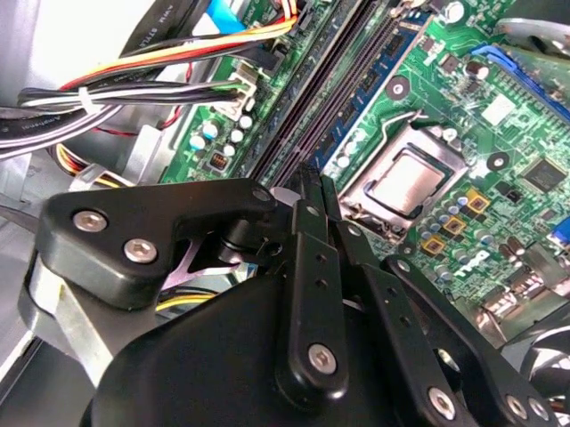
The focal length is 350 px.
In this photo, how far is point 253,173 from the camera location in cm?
19.2

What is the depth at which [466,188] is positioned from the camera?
203 millimetres

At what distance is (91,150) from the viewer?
210 mm

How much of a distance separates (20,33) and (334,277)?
0.199m

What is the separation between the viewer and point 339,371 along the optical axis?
65 mm

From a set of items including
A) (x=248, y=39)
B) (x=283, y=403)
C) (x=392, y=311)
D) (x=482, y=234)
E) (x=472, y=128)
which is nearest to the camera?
(x=283, y=403)

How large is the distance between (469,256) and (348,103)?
0.133 metres

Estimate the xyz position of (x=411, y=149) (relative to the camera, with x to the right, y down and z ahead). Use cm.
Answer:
(6.8, -3.2, 18.6)

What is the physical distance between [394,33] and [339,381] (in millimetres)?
150

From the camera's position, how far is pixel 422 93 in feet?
0.576

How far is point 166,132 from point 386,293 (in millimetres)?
153

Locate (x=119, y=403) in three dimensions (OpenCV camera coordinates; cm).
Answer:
(-2.4, 2.8, 5.1)

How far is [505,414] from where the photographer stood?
0.077 meters

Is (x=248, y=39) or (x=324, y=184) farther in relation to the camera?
(x=324, y=184)

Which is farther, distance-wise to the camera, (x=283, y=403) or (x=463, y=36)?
(x=463, y=36)

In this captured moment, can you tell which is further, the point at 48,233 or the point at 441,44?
the point at 441,44

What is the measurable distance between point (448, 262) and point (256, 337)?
0.202m

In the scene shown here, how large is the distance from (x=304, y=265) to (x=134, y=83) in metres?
0.089

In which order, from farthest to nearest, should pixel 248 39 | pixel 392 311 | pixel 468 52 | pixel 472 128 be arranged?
pixel 472 128
pixel 468 52
pixel 248 39
pixel 392 311

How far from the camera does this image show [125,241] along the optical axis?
2.91 inches

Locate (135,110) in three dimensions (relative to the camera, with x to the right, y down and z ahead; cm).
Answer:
(-8.3, -5.6, 19.7)

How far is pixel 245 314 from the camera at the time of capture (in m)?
0.076

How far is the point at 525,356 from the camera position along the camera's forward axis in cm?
19.9
